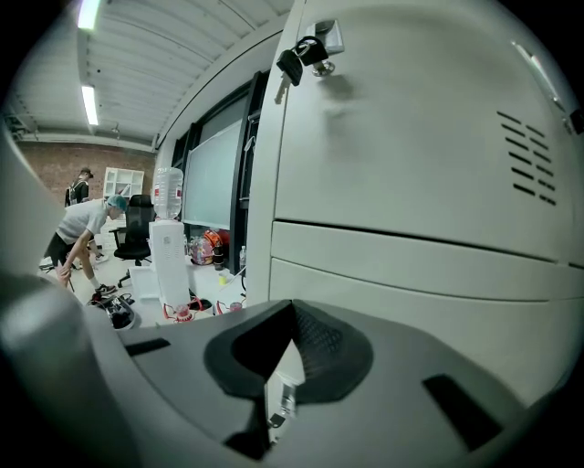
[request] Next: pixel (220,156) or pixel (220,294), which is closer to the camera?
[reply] pixel (220,294)
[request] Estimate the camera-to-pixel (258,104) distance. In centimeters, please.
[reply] 110.2
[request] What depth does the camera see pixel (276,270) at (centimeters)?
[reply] 10.9
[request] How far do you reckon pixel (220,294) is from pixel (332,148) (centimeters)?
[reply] 116.2
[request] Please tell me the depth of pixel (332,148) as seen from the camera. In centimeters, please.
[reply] 8.1
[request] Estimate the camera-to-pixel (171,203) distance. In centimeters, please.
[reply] 97.0
